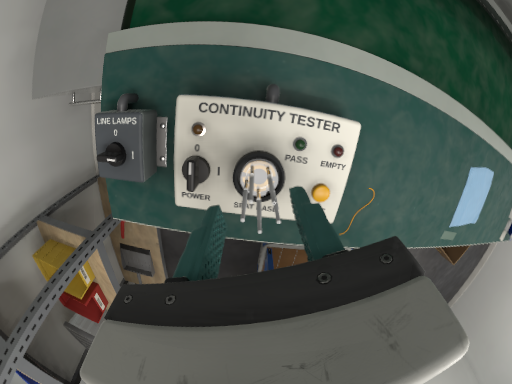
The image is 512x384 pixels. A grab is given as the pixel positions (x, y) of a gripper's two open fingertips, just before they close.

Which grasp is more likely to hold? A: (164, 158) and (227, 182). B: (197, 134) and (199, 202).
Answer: B

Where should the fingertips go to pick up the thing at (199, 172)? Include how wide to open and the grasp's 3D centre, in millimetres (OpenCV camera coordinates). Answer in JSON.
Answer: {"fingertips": [[182, 169], [218, 171]], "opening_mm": 41, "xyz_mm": [-59, -23, 212]}

